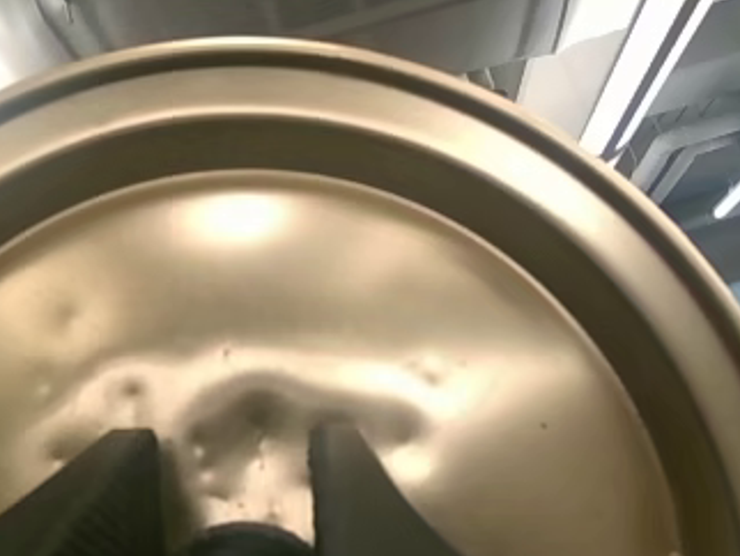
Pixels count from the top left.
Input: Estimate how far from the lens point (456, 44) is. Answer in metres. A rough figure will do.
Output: roughly 2.39 m
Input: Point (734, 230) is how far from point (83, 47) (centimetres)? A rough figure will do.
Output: roughly 423 cm
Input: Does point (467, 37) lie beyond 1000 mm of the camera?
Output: yes
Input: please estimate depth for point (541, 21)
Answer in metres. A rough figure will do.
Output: roughly 2.42 m
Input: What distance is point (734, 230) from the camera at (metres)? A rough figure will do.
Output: roughly 5.20 m
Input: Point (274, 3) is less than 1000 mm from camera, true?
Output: no
